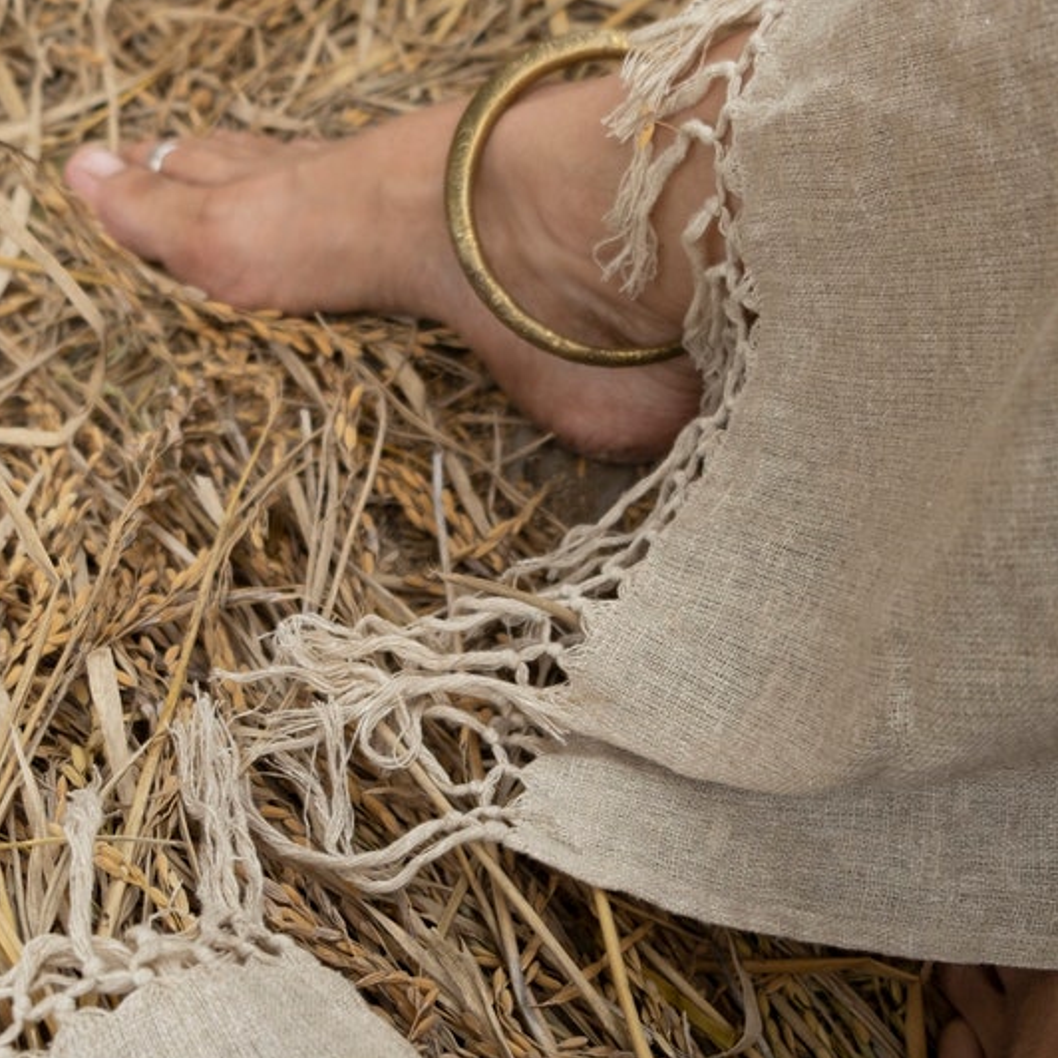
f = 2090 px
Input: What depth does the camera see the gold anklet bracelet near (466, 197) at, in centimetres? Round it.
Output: Approx. 71 centimetres.
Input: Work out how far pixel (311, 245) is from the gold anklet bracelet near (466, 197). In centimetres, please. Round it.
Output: Approx. 8 centimetres.
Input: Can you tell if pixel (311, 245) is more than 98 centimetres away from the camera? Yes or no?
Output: No.
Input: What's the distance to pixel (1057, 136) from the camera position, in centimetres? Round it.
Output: Approx. 53 centimetres.
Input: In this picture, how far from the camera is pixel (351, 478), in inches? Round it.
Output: Approx. 28 inches.
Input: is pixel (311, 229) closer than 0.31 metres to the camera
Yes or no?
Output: No.
